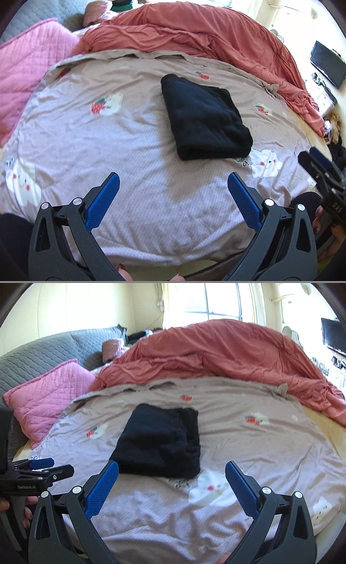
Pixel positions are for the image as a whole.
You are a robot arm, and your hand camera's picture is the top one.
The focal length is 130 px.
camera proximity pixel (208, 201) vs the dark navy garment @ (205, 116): pixel (208, 201)
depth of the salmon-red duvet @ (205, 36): 54.9 centimetres
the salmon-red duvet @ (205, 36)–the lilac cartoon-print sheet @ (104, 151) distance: 72.0 centimetres
